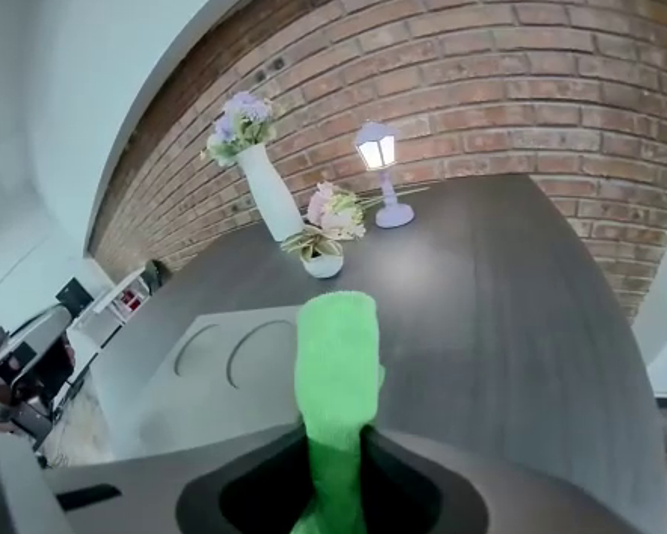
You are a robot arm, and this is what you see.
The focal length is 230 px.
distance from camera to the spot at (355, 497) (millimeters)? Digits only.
74
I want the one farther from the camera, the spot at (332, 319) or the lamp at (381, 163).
lamp at (381, 163)
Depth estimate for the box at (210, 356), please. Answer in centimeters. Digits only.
21.7
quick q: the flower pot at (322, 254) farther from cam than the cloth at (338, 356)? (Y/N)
Y
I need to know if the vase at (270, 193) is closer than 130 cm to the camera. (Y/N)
Y
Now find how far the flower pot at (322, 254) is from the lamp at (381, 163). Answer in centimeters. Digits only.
19.4
